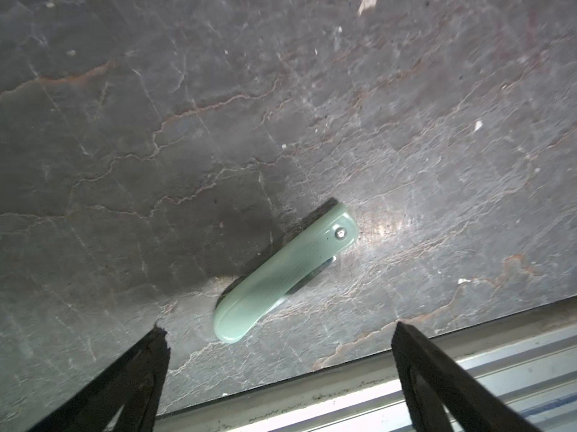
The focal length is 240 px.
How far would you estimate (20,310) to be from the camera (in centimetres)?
12.7

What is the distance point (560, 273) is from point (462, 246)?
8.1cm

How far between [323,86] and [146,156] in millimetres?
96

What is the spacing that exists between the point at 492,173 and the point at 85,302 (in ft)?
0.801

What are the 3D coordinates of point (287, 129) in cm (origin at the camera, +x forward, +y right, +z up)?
(12.6, -0.1, 4.3)

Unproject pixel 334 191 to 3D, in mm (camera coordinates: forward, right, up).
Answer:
(137, 26, 13)

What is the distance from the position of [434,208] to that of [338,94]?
8.6 cm

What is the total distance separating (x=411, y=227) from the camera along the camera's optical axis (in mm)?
149

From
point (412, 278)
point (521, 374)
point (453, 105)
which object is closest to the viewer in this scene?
point (453, 105)

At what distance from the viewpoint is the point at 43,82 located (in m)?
0.106

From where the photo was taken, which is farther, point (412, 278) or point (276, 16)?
point (412, 278)

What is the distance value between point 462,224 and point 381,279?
0.059 meters

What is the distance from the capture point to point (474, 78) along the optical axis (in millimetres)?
135

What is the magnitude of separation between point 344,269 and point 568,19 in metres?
0.181

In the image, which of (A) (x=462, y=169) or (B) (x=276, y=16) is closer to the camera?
(B) (x=276, y=16)

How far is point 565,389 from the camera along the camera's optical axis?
19.2cm

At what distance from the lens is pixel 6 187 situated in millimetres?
113

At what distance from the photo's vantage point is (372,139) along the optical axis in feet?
0.440

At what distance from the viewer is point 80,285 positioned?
12.8 cm

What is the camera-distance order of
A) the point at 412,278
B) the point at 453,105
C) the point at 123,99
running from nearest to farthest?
1. the point at 123,99
2. the point at 453,105
3. the point at 412,278

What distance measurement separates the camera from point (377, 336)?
162 millimetres

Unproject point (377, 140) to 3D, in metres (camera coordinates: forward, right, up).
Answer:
(0.135, 0.049, 0.040)
